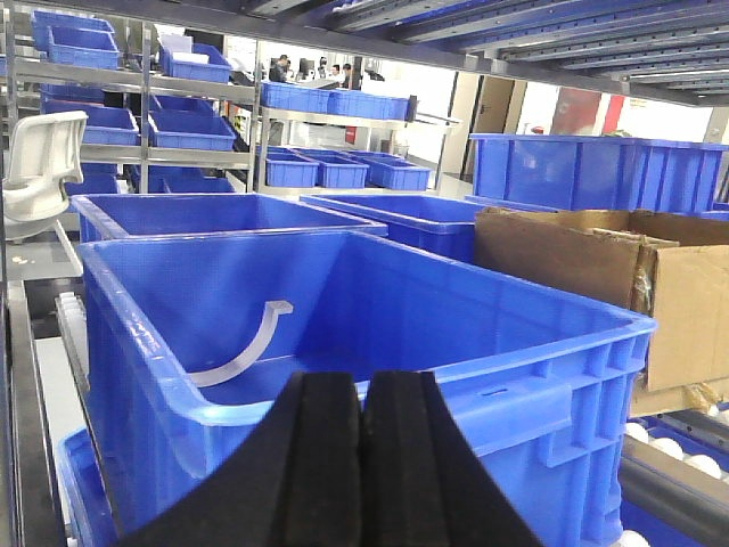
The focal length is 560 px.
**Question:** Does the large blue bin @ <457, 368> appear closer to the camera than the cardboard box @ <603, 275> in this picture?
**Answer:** yes

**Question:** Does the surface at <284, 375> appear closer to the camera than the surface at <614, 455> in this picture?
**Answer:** no

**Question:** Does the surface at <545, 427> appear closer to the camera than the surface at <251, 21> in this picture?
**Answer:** yes

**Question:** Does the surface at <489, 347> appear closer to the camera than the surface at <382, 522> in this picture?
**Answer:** no

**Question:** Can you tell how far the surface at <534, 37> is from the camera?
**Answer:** Roughly 1.044 metres.

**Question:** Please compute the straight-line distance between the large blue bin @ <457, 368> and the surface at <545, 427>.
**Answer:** My estimate is 0.069 metres.

